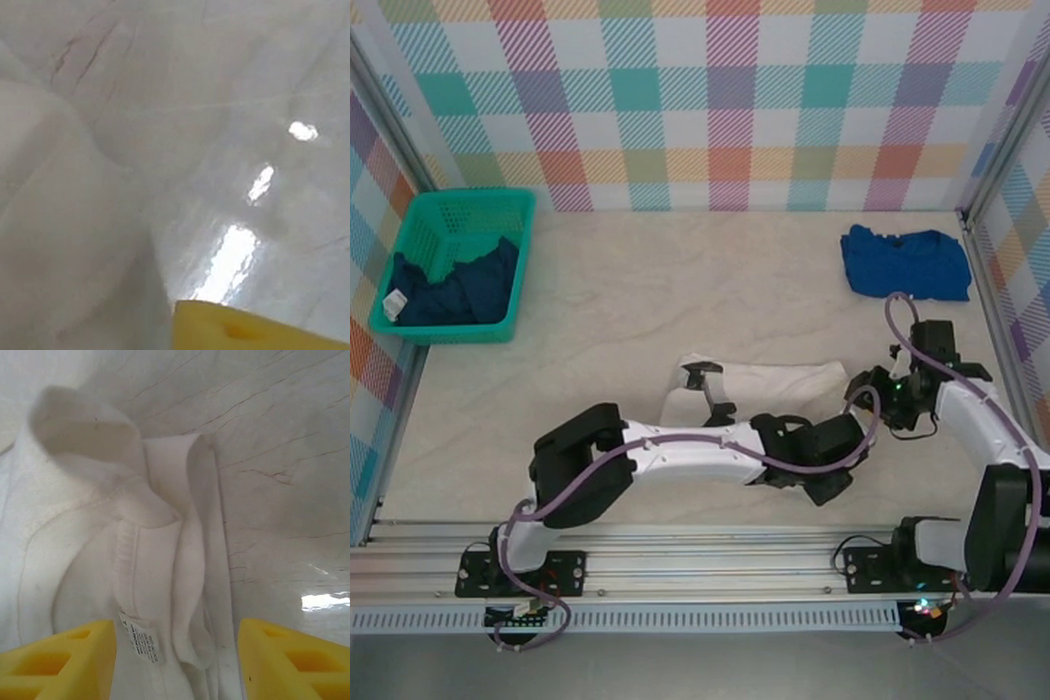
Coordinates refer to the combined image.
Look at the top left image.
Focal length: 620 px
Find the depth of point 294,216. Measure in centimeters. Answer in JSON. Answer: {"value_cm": 15.4}
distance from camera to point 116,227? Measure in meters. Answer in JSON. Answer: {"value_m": 0.141}
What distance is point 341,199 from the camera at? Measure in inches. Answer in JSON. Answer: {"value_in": 6.2}
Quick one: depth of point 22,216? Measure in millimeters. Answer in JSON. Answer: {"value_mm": 134}
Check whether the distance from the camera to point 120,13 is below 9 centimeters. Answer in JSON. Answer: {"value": false}
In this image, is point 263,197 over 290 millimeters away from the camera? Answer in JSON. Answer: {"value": false}
